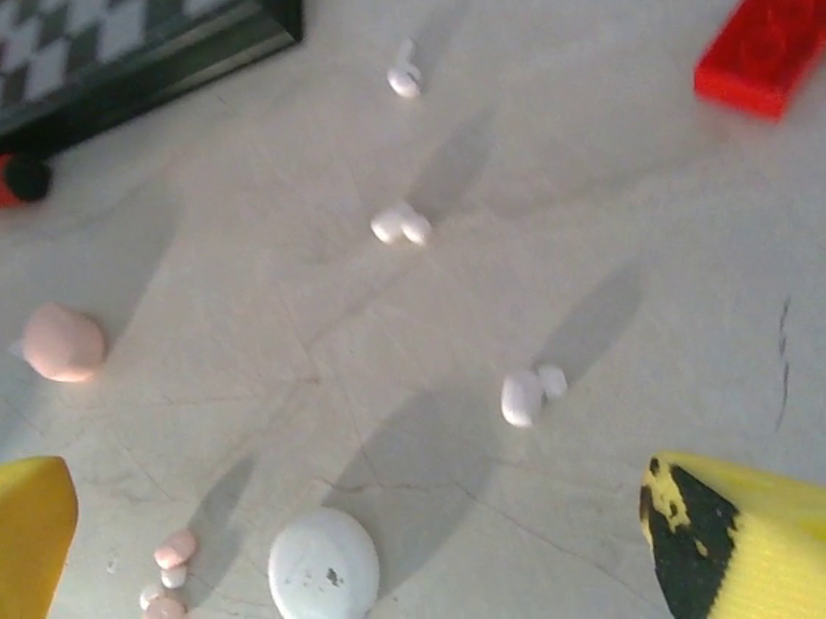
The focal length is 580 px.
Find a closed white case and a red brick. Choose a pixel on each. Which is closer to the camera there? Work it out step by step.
Closed white case: pixel (321, 569), depth ≈ 23.3 cm
Red brick: pixel (763, 34), depth ≈ 20.3 cm
Comparison: 20.3 < 23.3
Answer: red brick
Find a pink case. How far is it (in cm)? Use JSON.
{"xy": [65, 342], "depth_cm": 34.7}
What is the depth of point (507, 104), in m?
0.272
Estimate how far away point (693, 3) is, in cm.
24.1
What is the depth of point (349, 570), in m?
0.228
